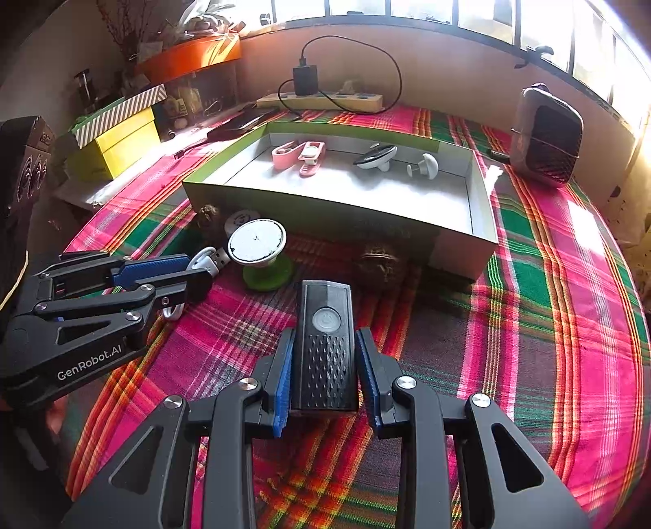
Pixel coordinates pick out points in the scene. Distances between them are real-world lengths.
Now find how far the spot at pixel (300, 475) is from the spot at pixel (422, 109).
~59.1 cm
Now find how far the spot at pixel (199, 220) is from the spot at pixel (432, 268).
~16.7 cm
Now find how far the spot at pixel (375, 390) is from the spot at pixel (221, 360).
~8.9 cm
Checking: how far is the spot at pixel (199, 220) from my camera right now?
~16.6 cm
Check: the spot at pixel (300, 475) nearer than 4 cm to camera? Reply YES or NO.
NO
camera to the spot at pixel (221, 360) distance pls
~12.3 cm
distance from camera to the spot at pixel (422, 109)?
~41.7 cm
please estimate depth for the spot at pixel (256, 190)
~15.9 cm
